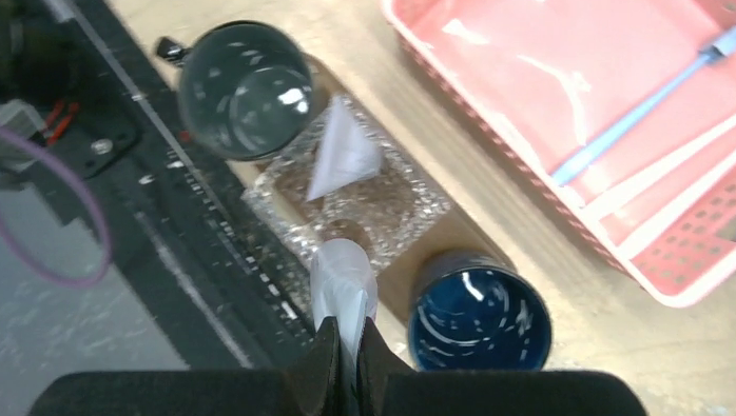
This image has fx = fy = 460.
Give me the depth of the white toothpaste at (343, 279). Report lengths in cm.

approximately 14.6 cm

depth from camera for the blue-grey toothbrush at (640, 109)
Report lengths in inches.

approximately 14.6 in

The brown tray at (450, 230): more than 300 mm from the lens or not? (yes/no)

yes

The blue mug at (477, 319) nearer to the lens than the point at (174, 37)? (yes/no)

yes

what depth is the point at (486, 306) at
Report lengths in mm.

approximately 351 mm

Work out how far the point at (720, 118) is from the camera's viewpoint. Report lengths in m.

approximately 0.372 m

